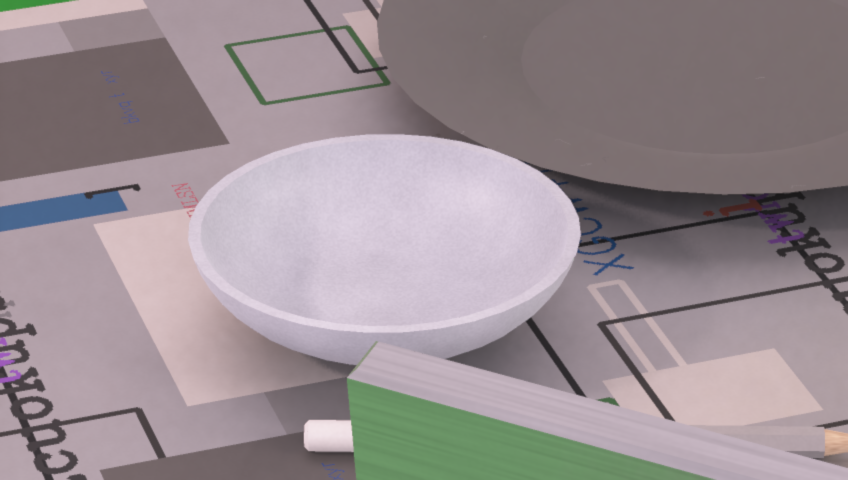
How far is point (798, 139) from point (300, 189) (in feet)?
0.46

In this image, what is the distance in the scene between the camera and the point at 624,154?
37.17 inches

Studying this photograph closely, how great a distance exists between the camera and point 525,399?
1.468 feet

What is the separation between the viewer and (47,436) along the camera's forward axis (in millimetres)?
850

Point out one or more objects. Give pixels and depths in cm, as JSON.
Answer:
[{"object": "bowl", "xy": [384, 245], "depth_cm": 91.7}]

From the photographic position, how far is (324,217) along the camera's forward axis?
920 mm

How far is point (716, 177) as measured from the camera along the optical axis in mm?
929

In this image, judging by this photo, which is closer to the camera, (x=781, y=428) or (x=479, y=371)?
(x=479, y=371)

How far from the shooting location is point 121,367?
876 mm

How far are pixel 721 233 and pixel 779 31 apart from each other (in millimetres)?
109

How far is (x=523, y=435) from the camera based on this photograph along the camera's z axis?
1.463 ft

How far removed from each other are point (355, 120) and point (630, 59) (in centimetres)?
8.1

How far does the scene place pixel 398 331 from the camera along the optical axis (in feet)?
2.77

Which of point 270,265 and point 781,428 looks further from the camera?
point 270,265

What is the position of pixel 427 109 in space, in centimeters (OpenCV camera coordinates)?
(0.1, -3.5, 95.8)

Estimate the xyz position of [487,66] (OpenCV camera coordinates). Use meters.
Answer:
(0.018, -0.048, 0.992)

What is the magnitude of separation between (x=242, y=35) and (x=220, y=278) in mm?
176

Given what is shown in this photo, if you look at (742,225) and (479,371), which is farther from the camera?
(742,225)
